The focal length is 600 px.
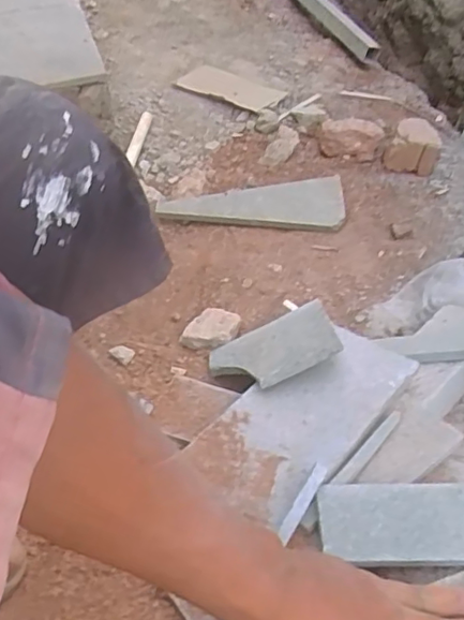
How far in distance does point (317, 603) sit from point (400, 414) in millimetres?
282

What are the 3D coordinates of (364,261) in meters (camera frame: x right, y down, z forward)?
(0.197, -0.073, 0.899)

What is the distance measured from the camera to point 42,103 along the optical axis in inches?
12.34

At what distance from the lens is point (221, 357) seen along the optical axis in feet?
2.385

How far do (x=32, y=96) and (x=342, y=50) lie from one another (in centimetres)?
121.1

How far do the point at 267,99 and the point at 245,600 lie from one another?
994 millimetres

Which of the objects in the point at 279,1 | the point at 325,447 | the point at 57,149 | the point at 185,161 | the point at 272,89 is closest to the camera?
the point at 57,149

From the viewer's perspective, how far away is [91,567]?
22.07 inches

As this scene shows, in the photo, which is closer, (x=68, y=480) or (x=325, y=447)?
(x=68, y=480)

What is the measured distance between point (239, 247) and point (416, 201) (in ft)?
1.033

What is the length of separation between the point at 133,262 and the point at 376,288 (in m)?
0.541

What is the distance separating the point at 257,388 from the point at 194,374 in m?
0.103

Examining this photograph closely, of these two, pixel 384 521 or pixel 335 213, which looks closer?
pixel 384 521

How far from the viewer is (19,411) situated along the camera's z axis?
16.4 centimetres

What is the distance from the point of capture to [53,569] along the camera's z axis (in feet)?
1.861

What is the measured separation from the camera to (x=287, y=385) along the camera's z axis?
0.642 meters

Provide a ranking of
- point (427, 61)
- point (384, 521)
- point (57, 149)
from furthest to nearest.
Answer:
1. point (427, 61)
2. point (384, 521)
3. point (57, 149)

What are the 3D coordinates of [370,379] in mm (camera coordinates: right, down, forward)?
(142, 71, 633)

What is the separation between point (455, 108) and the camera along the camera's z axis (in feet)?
6.809

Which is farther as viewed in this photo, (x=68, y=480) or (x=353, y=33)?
(x=353, y=33)

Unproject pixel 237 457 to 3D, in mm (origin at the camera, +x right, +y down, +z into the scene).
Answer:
(5, 140, 586)

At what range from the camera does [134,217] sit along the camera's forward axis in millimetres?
367

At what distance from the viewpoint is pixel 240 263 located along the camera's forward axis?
0.869 metres
